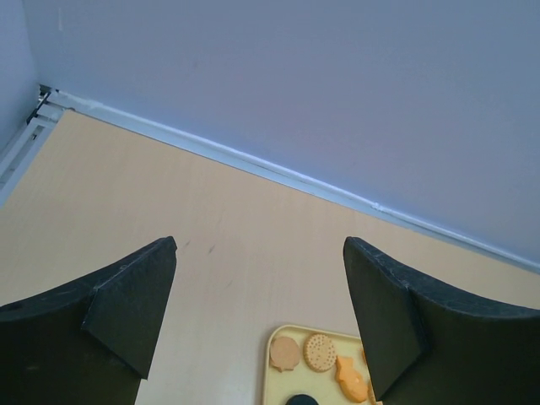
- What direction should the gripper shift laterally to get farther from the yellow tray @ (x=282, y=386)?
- left
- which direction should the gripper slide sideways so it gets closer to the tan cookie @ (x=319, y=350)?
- right
